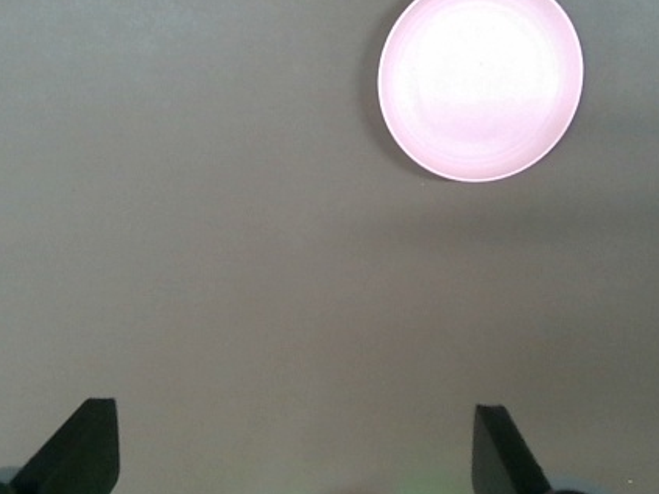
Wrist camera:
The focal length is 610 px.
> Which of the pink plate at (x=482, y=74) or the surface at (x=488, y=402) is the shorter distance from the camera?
The pink plate at (x=482, y=74)
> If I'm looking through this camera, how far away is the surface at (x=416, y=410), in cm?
About 71.5 centimetres
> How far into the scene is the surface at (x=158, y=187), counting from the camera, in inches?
About 25.0 inches
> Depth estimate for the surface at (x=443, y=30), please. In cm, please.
About 57.5 centimetres
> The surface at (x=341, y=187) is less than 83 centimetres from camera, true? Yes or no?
Yes
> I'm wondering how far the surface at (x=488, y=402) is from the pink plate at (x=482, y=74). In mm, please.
About 375 millimetres
